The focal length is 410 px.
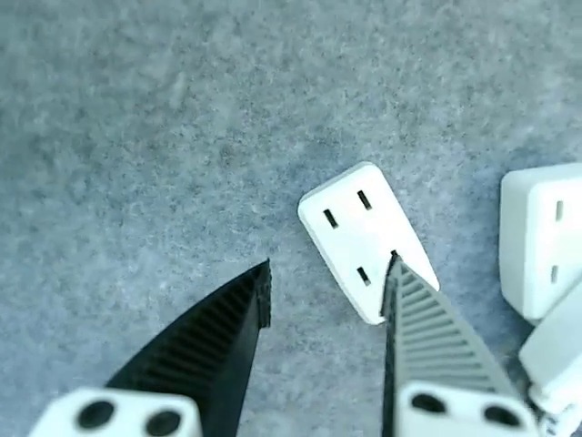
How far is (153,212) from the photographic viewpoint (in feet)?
0.50

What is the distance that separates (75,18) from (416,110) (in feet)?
0.38

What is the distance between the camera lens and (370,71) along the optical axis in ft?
0.45

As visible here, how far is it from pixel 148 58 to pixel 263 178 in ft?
0.18

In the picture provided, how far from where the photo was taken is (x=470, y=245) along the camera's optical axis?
15.1cm

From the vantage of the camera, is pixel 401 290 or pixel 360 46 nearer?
pixel 401 290

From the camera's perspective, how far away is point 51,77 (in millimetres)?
140

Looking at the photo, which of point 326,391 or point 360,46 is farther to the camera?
point 326,391

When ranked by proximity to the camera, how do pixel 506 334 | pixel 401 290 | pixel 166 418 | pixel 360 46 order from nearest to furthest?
pixel 166 418 < pixel 401 290 < pixel 360 46 < pixel 506 334

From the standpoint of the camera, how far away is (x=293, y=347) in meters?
0.16

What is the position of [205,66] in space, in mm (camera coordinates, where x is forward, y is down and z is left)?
(138, -51, 29)

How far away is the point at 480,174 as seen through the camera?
0.14m

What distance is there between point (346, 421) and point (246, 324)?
3.62 inches

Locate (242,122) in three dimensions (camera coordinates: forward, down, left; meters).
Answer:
(0.142, -0.033, 0.017)

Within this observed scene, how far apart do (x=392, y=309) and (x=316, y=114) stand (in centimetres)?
7.0

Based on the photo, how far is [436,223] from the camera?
149mm

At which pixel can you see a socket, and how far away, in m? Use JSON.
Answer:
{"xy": [363, 232], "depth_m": 0.139}

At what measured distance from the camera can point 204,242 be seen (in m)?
0.15
